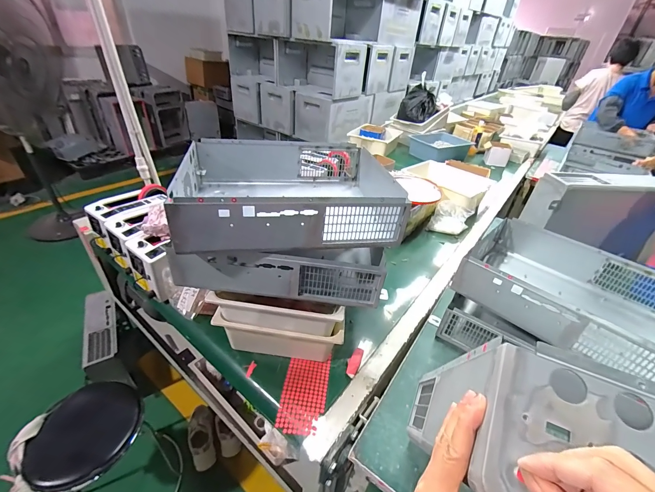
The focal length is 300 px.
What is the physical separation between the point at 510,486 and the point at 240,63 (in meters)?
2.424

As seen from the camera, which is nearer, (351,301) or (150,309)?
(351,301)

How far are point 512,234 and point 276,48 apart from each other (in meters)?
1.698

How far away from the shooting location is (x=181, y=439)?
116.7cm

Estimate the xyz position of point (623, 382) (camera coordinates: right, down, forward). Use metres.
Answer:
(0.209, 0.097, 0.212)

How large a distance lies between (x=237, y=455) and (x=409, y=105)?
198.5cm

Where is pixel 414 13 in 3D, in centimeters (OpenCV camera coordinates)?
(55.3, -147.4, 190.2)

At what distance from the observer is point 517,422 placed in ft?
0.674

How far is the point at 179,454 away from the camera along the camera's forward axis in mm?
1116

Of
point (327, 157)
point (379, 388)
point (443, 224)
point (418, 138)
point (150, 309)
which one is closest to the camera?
point (379, 388)

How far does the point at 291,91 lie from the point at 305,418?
183.6cm

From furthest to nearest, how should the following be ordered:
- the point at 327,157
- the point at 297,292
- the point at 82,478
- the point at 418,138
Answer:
the point at 418,138, the point at 327,157, the point at 82,478, the point at 297,292

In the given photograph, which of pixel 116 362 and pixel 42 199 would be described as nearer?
pixel 116 362

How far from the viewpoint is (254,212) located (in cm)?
49.6

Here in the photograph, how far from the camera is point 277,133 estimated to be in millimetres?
2093

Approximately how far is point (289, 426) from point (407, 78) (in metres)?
2.341

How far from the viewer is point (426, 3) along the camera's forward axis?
6.320 feet

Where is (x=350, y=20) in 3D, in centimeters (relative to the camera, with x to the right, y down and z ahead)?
(14.6, -141.9, 188.1)

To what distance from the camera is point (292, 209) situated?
50.4 cm

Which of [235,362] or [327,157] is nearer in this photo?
[235,362]

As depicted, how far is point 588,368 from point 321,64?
216.0 centimetres

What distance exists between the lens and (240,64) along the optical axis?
2.039 metres

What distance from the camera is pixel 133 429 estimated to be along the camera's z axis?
82.5cm
